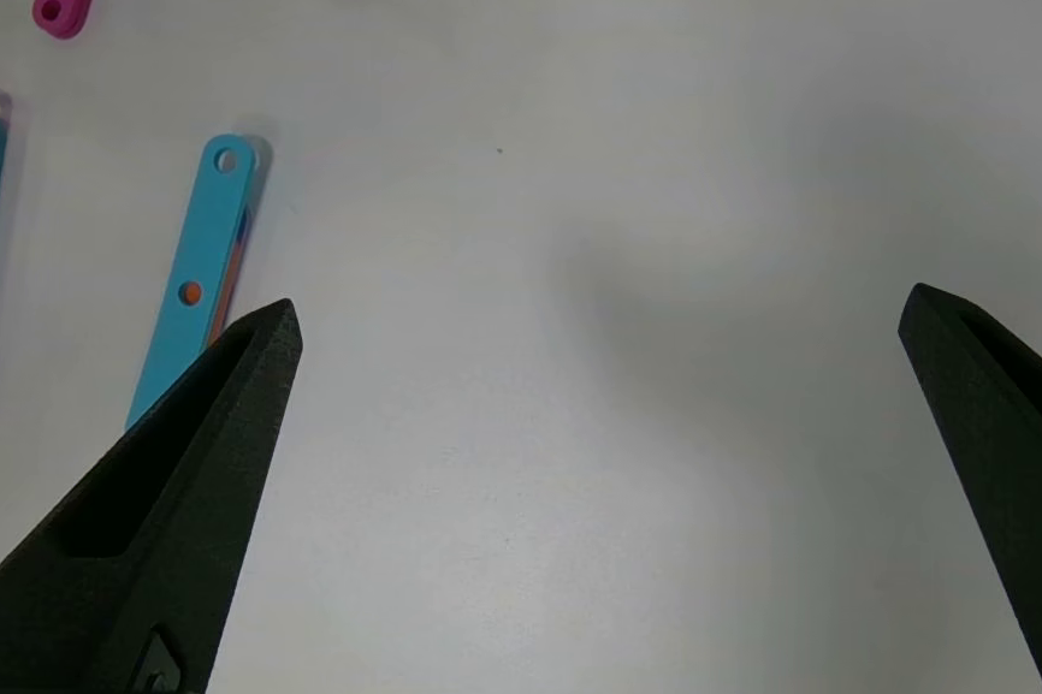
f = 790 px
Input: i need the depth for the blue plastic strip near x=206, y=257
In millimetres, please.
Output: Somewhere near 282 mm.
